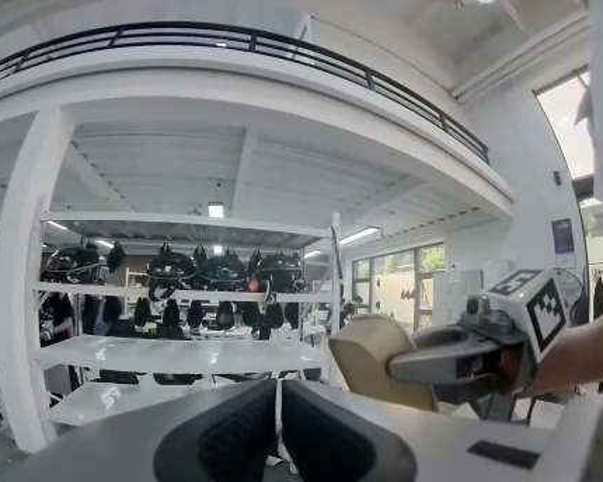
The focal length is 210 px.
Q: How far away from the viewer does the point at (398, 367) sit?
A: Approximately 167 mm
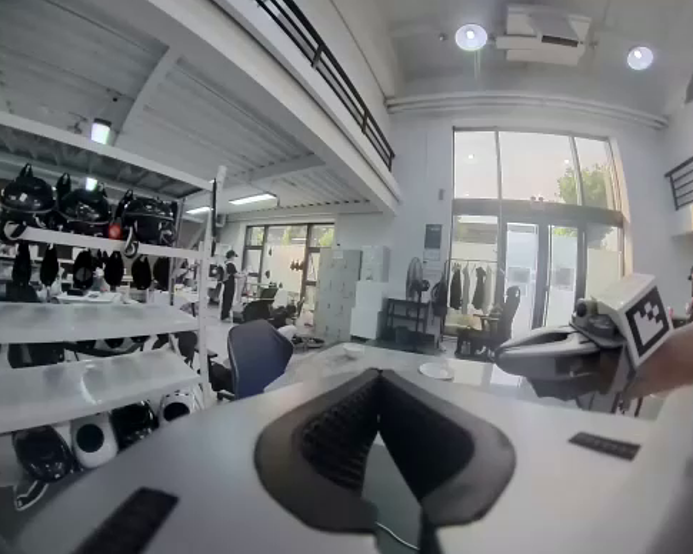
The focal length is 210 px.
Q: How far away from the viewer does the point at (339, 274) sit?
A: Approximately 4195 mm
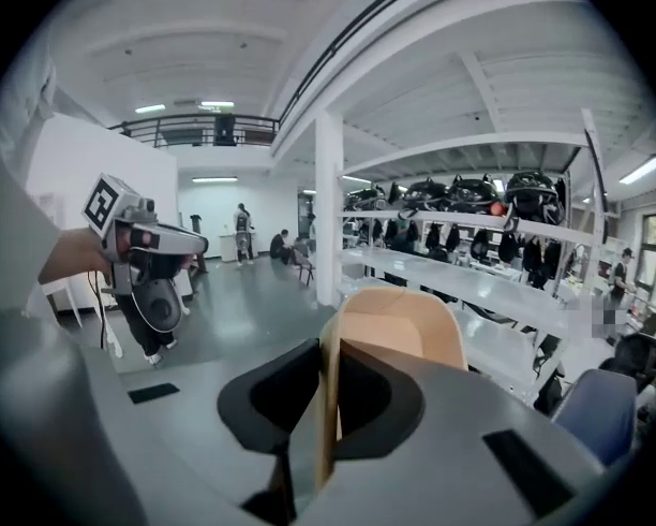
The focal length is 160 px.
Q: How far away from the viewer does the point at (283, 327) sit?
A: Approximately 1651 mm
